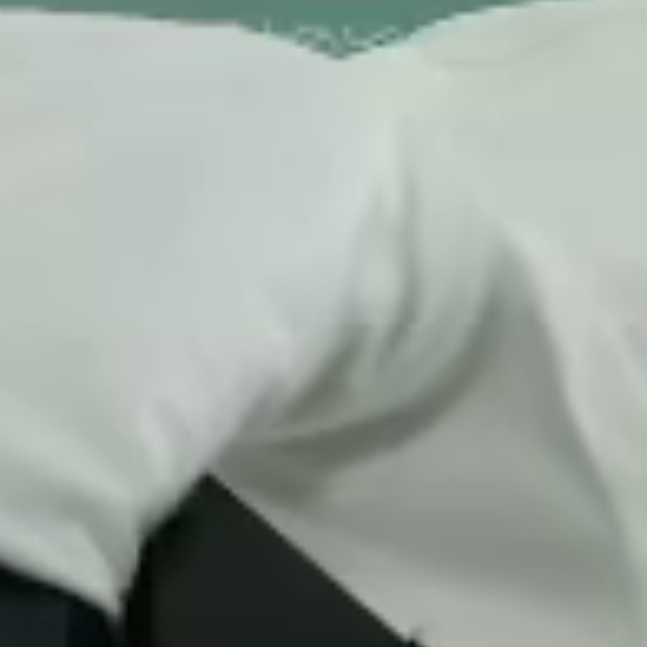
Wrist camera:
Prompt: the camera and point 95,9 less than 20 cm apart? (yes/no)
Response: No

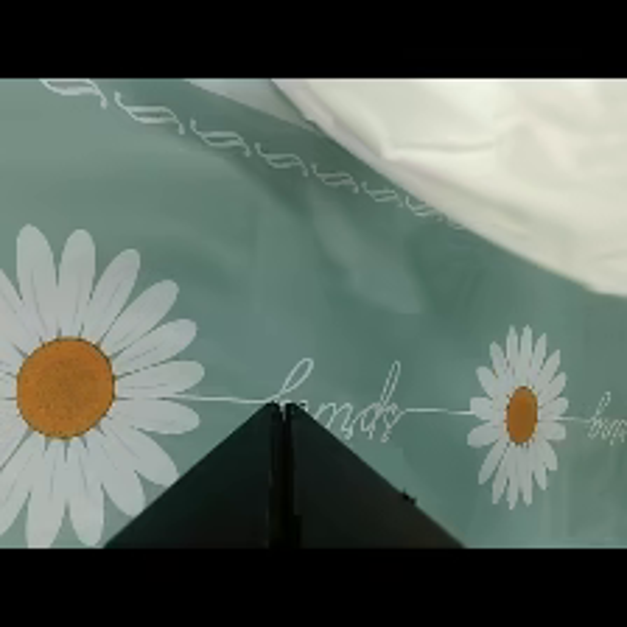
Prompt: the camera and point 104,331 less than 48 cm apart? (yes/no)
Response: Yes

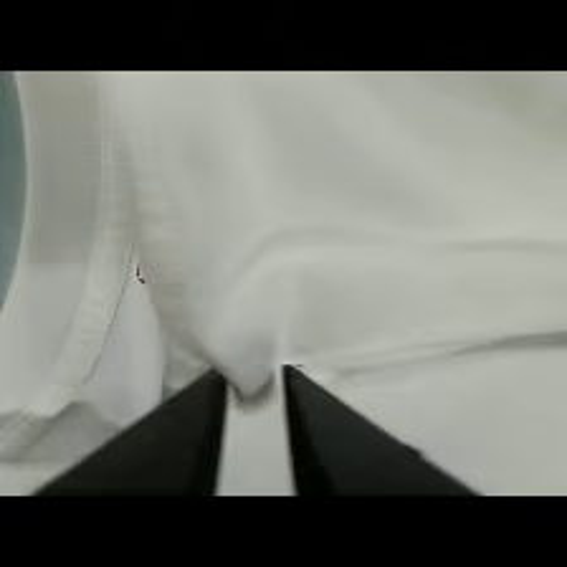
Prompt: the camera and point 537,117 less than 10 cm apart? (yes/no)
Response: No

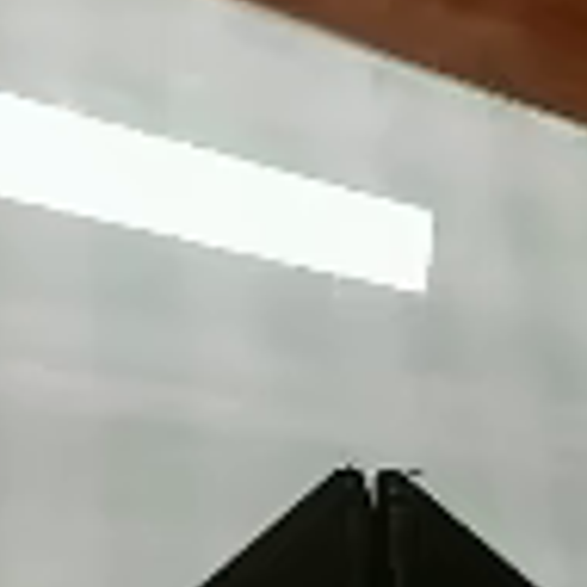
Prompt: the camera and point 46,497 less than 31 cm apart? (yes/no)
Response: No

